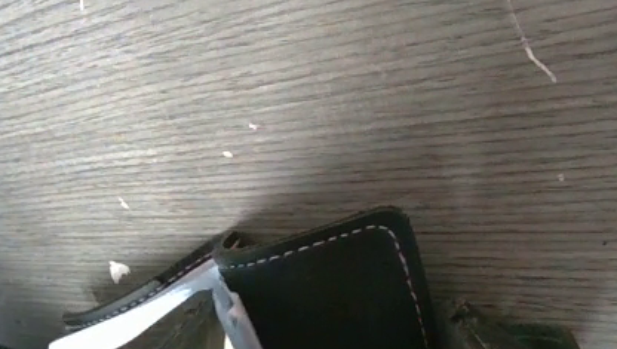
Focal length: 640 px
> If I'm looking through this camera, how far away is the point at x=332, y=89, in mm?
approx. 138 mm
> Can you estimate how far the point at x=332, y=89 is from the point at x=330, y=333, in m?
approx. 0.051 m
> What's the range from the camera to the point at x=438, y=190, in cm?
approx. 13.5 cm
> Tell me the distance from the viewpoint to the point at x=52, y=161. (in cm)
approx. 19.5 cm
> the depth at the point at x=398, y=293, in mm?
approx. 130 mm
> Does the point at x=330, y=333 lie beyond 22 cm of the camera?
no
